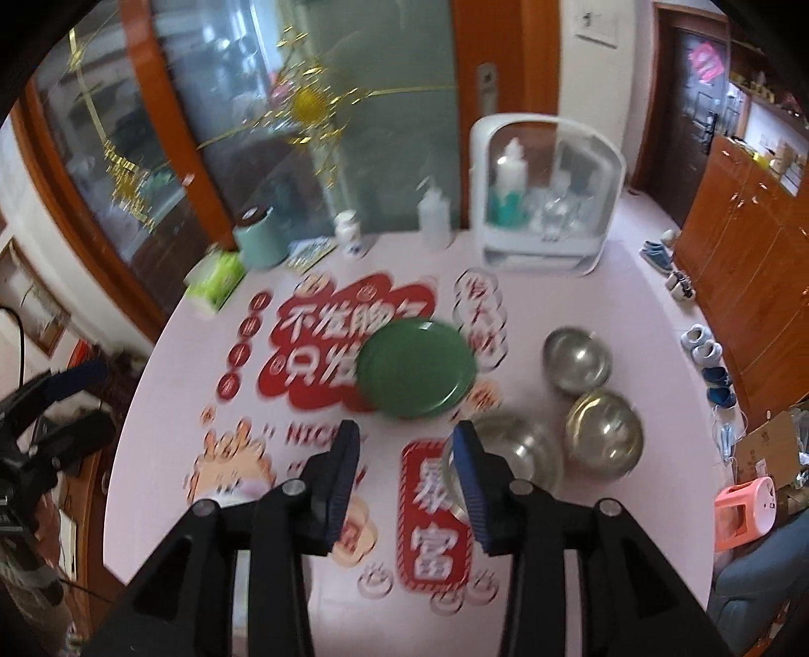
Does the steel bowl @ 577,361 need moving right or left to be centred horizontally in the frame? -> Left.
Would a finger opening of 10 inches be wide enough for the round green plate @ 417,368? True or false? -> True.
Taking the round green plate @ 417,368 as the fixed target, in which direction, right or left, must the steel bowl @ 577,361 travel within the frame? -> Left.
